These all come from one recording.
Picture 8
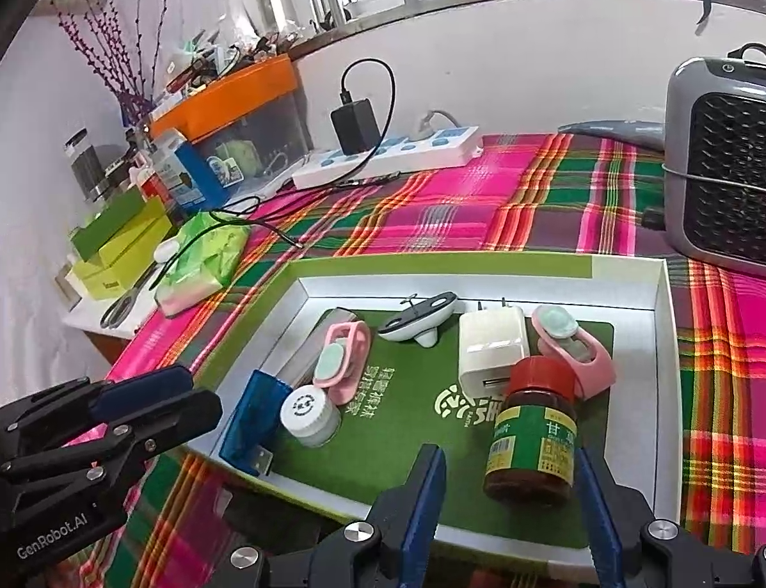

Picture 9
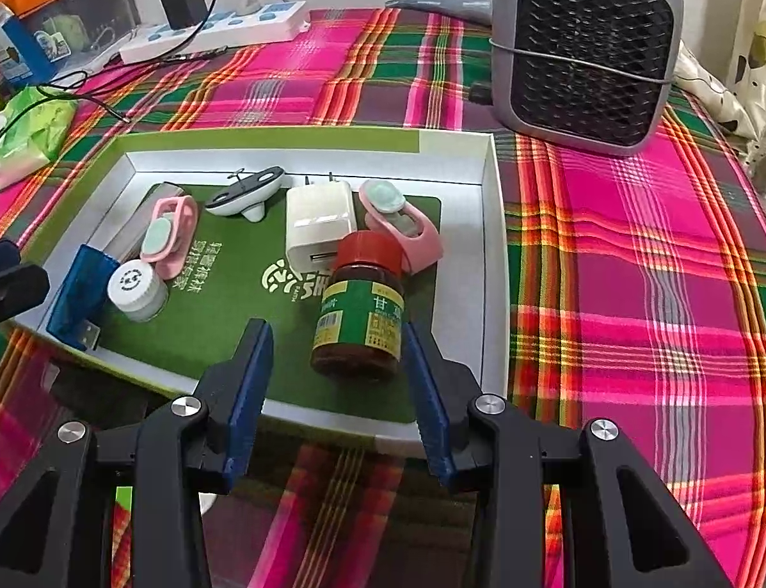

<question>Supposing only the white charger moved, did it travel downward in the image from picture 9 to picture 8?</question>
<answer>Yes.</answer>
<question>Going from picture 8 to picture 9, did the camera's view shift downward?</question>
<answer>Yes.</answer>
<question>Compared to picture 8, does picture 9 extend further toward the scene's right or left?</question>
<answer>Right.</answer>
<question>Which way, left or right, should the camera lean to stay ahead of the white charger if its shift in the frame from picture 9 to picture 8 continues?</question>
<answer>Right.</answer>
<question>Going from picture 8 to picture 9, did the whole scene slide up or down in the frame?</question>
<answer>Up.</answer>
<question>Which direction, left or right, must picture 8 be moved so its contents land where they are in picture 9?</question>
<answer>Left.</answer>
